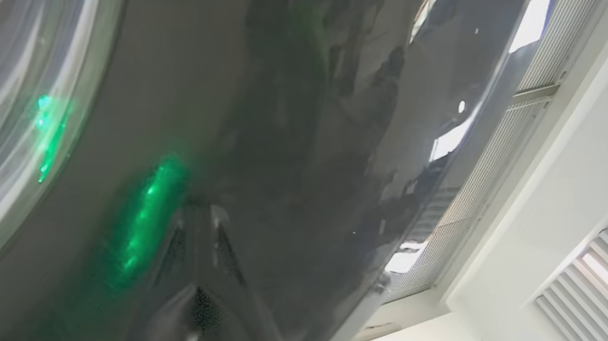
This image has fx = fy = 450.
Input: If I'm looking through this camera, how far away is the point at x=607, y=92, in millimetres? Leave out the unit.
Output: 2016
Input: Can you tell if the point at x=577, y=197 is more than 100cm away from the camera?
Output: Yes.
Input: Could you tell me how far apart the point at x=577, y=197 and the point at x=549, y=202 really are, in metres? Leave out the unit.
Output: 0.119
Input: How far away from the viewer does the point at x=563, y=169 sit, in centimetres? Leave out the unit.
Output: 220.7
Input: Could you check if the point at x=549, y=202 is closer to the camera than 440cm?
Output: Yes.
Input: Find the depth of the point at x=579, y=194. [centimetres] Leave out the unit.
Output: 217.8
